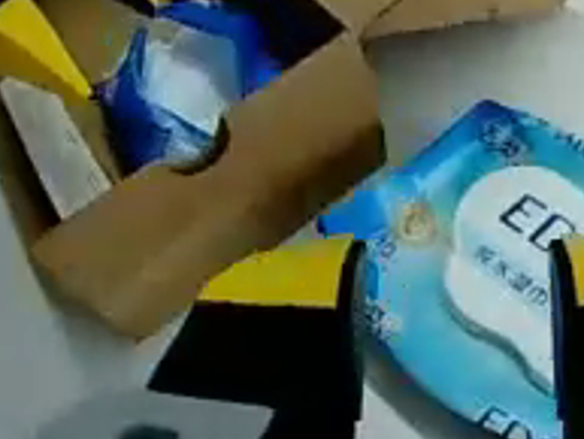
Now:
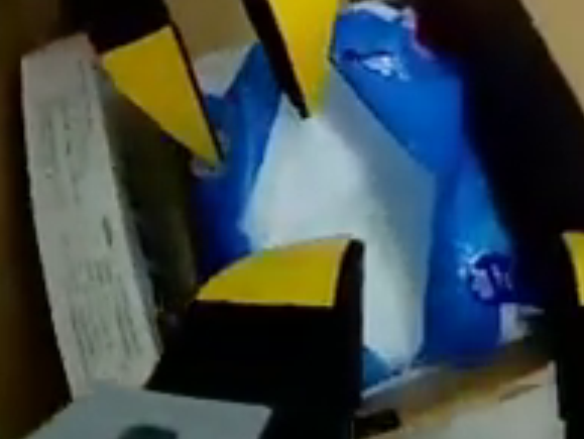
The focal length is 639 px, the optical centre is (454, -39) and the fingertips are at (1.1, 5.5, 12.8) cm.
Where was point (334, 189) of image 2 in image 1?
[193, 91]
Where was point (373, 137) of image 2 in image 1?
[211, 58]
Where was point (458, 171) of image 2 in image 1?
[255, 58]
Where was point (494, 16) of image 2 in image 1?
out of view
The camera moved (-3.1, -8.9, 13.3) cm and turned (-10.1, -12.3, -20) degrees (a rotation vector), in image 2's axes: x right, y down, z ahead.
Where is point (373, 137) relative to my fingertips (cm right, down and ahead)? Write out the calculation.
Same point in image 1: (211, 58)
Lens distortion: significant, but it mostly cancels in the depth
Without the rotation = (211, 58) rotated by (10.1, 12.3, 20) degrees = (358, -117)
Parallax in y = -117 - 137 = -254 px
Pixels from centre = -117 - (-39) = -78 px
Depth = (focal length * move down - pixels from centre * move ahead) / parallax = (639 * (-8.9) - (-78) * 13.3) / (-254) = (-5687.1 - (-1037.4)) / (-254) = -4649.7 / (-254) = 18.3 cm
Right of the camera ≈ -2.4 cm
Down from the camera ≈ 5.2 cm
Offset = (right, down, depth) - fingertips = (-2.4, 5.2, 18.3) - (1.1, 5.5, 12.8) = (-3.5, -0.3, 5.5) cm
Would closing now pinch that exact spot? no
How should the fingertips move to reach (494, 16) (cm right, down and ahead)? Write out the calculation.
Same point in image 1: out of view, so can't triangulate
Estimated depth ≈ 17.6 cm
Right of the camera = (x - centre x) * depth / focal length = (494 - 454) * 17.6 / 639 = 1.1 cm
Down from the camera = (y - centre y) * depth / focal length = (16 - (-39)) * 17.6 / 639 = 1.5 cm
Offset = (right, down, depth) - fingertips = (1.1, 1.5, 17.6) - (1.1, 5.5, 12.8) = (0.0, -4.0, 4.8) cm
Would closing now pinch that exact spot? no
